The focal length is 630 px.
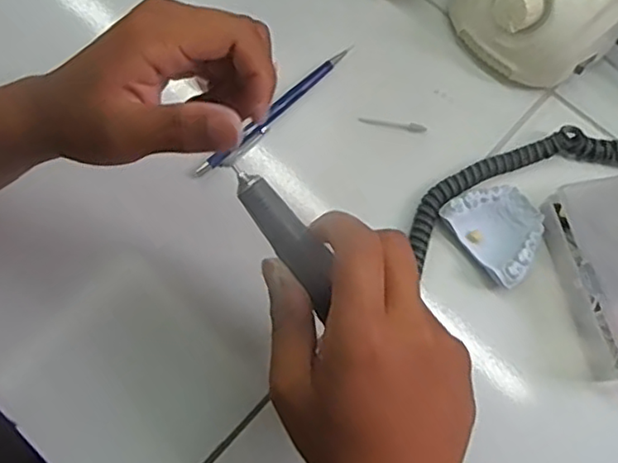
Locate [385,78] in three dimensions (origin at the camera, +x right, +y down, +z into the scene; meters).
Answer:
(0.054, -0.109, 0.446)

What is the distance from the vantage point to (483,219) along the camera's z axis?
407 millimetres

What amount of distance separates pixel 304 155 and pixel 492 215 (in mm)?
130

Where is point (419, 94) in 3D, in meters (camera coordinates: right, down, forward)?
(0.078, -0.096, 0.443)

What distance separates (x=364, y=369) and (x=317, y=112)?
8.87 inches

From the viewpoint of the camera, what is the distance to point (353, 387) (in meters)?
0.26

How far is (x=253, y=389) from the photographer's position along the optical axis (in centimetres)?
38.3

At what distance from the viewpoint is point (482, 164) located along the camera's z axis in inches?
16.47

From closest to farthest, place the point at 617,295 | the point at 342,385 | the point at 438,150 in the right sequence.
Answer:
the point at 342,385 < the point at 617,295 < the point at 438,150

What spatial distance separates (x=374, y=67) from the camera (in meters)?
0.45

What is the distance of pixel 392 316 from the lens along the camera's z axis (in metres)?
0.27

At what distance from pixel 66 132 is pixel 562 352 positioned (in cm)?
31.6

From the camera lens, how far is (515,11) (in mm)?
393

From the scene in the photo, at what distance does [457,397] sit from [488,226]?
155 millimetres

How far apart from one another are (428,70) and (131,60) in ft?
0.80

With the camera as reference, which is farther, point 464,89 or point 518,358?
point 464,89

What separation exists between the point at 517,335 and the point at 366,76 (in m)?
0.20

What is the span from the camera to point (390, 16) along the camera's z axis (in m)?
0.46

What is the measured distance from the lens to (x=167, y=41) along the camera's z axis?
271 mm

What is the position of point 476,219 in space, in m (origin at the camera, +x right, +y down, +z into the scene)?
(0.107, -0.008, 0.405)

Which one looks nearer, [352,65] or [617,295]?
[617,295]

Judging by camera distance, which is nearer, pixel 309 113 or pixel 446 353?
pixel 446 353

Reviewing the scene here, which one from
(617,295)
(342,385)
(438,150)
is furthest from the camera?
(438,150)
